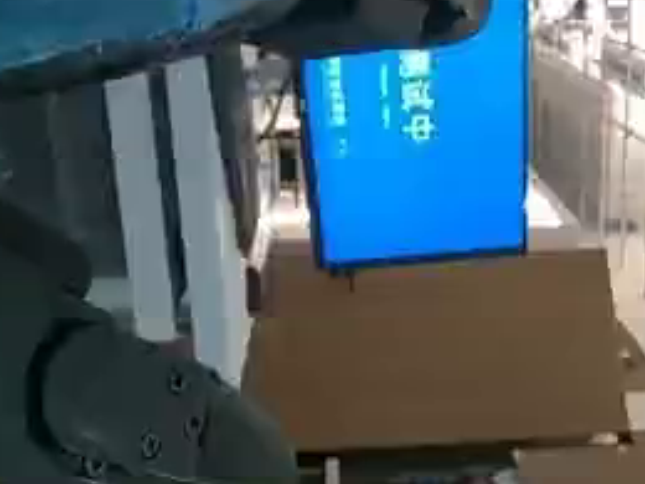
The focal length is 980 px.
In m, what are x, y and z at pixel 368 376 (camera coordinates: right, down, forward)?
(0.173, 0.504, 3.677)

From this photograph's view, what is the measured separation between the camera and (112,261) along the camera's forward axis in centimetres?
162.1

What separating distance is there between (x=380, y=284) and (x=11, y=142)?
7.480ft

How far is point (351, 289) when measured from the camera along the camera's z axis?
3813mm

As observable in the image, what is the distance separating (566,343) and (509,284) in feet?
1.029

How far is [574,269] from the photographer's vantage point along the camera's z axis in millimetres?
3801

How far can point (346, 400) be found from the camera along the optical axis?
3.642 metres

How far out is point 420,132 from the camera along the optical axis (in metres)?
1.629

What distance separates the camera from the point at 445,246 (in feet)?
5.416

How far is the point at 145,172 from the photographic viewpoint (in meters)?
1.574

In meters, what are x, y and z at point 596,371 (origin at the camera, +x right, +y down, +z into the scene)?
(1.021, 0.480, 3.629)

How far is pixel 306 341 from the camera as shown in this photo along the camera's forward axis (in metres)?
3.747

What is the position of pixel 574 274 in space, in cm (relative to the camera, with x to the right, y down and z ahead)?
(97.8, 12.5, 378.9)

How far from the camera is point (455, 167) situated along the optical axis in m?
1.630
